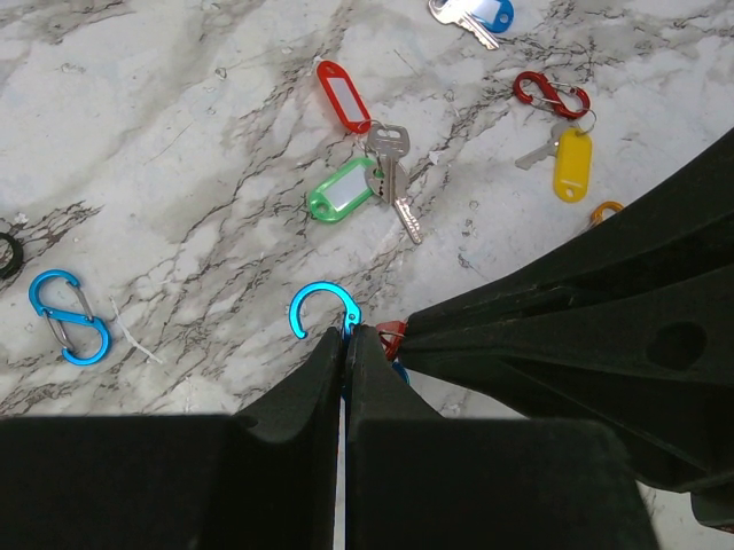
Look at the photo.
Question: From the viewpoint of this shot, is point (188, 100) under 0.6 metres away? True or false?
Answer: true

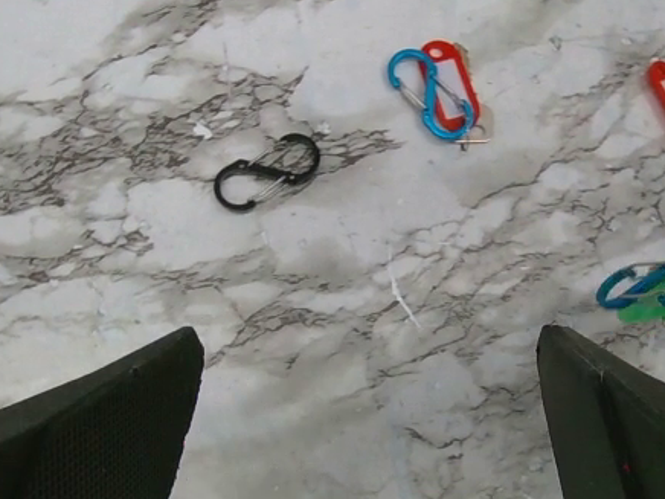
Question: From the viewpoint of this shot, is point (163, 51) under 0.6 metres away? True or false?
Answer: true

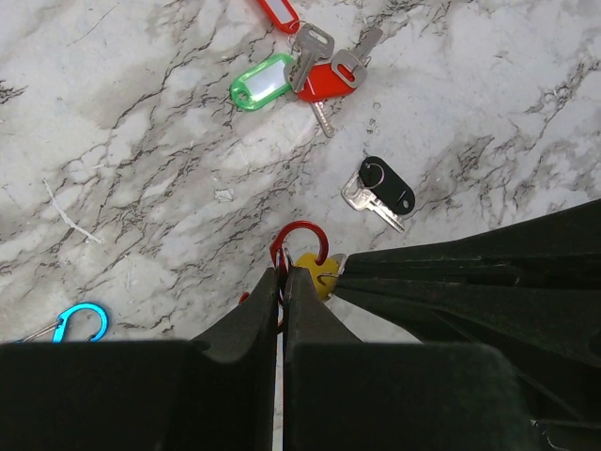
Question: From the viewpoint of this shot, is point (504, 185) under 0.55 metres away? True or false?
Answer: true

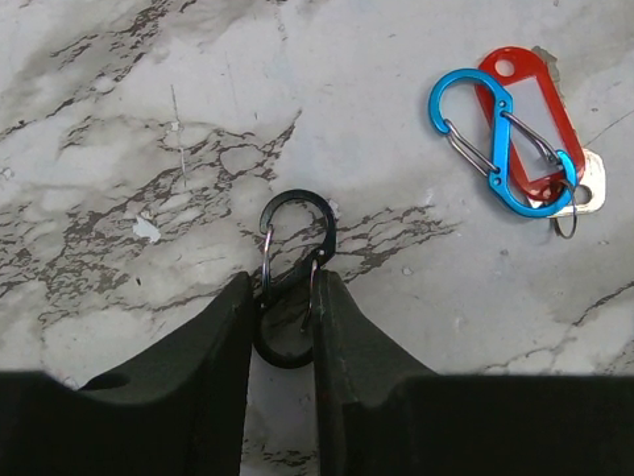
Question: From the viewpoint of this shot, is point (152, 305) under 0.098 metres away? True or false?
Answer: false

